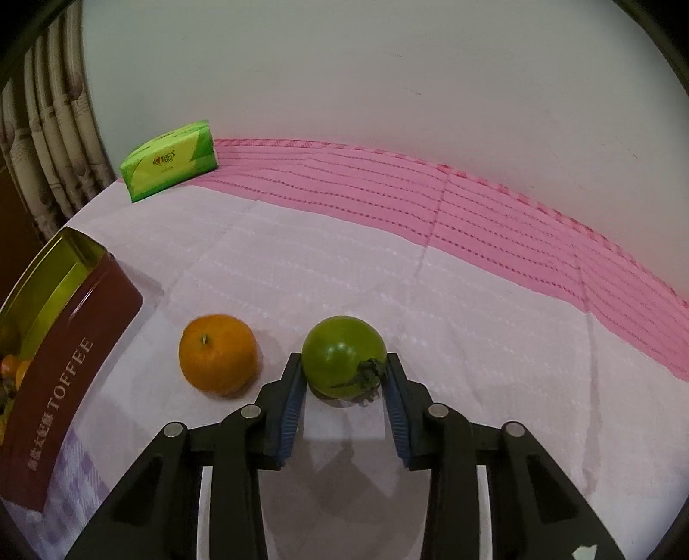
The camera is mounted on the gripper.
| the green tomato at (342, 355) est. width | 4 centimetres. |
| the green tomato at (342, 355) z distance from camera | 10 centimetres. |
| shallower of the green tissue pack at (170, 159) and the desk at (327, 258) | The desk. |
